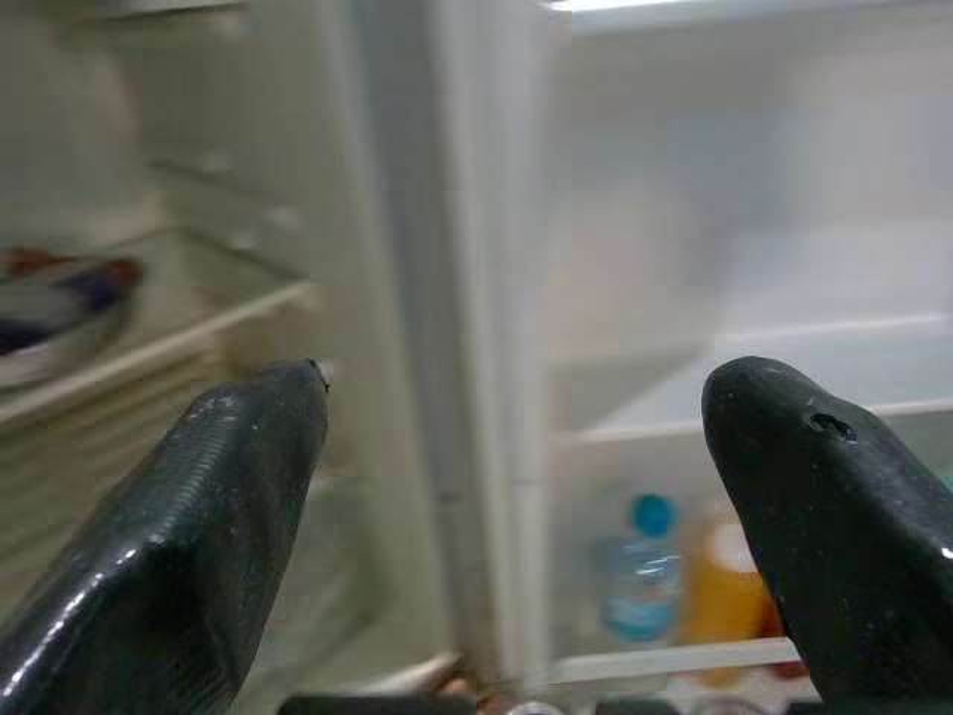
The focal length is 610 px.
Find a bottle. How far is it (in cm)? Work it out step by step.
Location: (641, 565)
Endpoints: (597, 569), (679, 569)
Size in pixels = 679 - 597 = 82 px
True size ~ 6.0 cm
Depth = focal length * true size / size in pixels = 610 * 6.0 / 82 = 44.6 cm
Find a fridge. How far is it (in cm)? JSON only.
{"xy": [521, 215], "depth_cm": 24.3}
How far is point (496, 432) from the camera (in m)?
0.384
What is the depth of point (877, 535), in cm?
6.2
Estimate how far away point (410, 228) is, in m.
0.339
